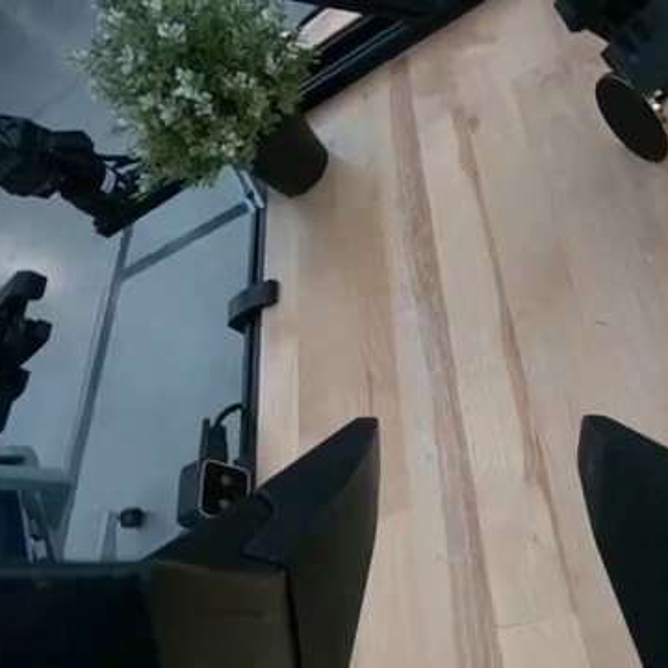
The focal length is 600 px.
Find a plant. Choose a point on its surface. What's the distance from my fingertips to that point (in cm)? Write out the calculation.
Where the fingertips would meet: pixel (478, 442), depth ≈ 10.9 cm
Plant: pixel (197, 64), depth ≈ 46.6 cm
Forward = object depth - fingertip depth = 46.6 - 10.9 = 35.7 cm
Right of the fingertips ≈ -18.3 cm
Down from the fingertips ≈ -23.3 cm
Total distance = sqrt(forward^2 + right^2 + down^2) = sqrt(35.7^2 + (-18.3)^2 + (-23.3)^2) = 46.4 cm
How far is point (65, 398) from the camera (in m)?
2.43
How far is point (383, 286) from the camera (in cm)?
50.0
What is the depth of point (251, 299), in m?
0.57
